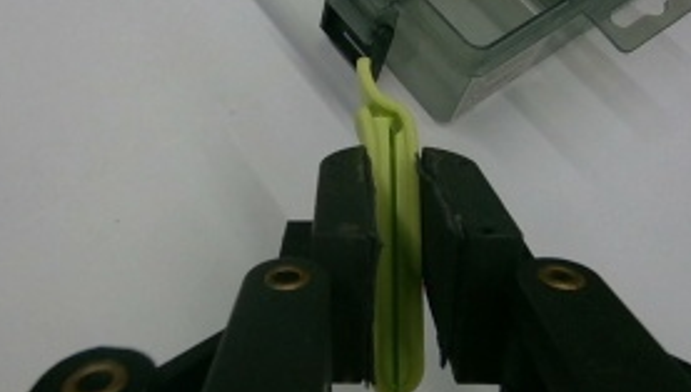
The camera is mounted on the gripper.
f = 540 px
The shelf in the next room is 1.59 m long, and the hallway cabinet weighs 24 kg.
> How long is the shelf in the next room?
The shelf in the next room is 1.59 m long.
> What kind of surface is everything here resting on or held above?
A plain, whitish surface
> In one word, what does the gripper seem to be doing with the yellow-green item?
Holding
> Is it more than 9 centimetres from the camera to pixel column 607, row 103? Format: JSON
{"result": true}
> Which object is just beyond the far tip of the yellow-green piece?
A grey see-through plastic container
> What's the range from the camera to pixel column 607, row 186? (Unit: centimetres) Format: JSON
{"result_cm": 16.9}
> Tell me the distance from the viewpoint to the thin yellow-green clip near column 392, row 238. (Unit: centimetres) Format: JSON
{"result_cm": 8.8}
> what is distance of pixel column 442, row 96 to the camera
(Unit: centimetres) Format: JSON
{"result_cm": 15.9}
